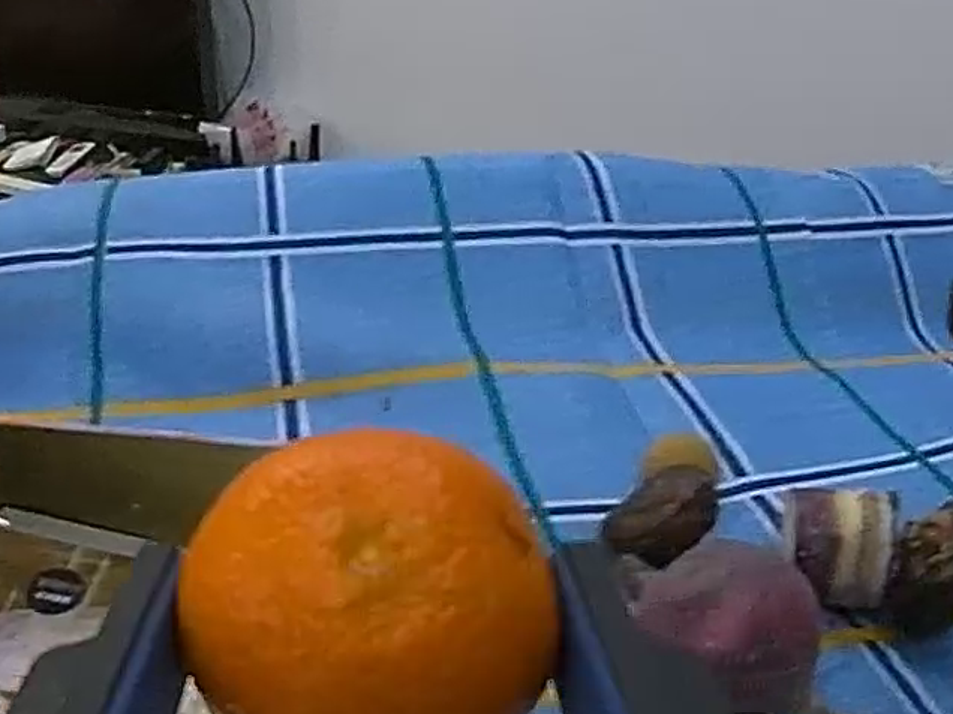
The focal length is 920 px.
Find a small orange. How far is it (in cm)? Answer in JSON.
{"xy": [364, 592], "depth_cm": 9.4}
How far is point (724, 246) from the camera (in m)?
0.412
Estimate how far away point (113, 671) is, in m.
0.087
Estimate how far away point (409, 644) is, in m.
0.092
